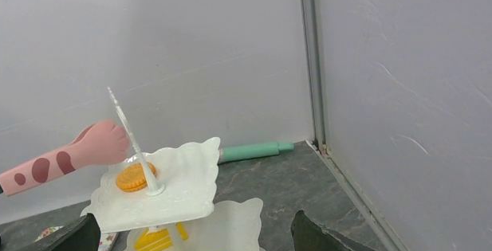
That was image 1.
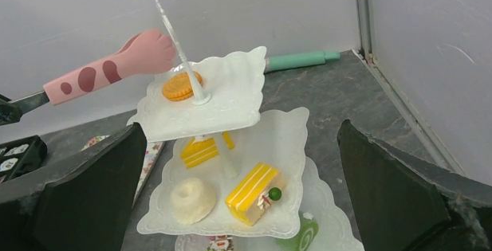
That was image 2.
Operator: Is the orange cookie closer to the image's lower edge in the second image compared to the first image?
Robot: no
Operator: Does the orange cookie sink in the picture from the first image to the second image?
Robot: no
